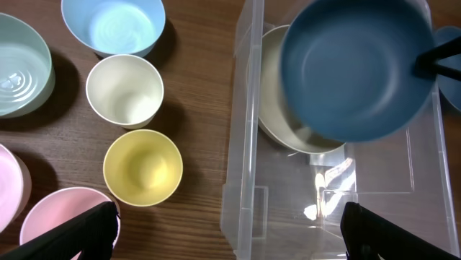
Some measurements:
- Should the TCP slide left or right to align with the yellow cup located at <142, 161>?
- That's left.
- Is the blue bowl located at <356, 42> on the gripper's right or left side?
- Right, as far as I can tell.
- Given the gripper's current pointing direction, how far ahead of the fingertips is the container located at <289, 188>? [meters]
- Roughly 0.219m.
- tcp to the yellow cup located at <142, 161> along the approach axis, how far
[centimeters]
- Roughly 18.8cm ahead of the tips.
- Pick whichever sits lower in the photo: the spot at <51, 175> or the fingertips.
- The fingertips are lower in the photo.
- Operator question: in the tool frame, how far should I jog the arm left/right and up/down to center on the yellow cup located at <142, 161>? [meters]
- Go 0.116m left and 0.100m down.
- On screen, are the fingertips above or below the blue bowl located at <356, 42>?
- In the photo, the fingertips are below the blue bowl located at <356, 42>.
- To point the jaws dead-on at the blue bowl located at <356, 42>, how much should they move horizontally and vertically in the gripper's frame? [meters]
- Move 0.173m right and 0.040m up.
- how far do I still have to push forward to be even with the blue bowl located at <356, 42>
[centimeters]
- Close to 27.2cm.
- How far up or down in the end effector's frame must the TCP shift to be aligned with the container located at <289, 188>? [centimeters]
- It's 17.1cm down in the gripper's frame.
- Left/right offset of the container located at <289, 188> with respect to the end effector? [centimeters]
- Best guess: 9.1cm right.
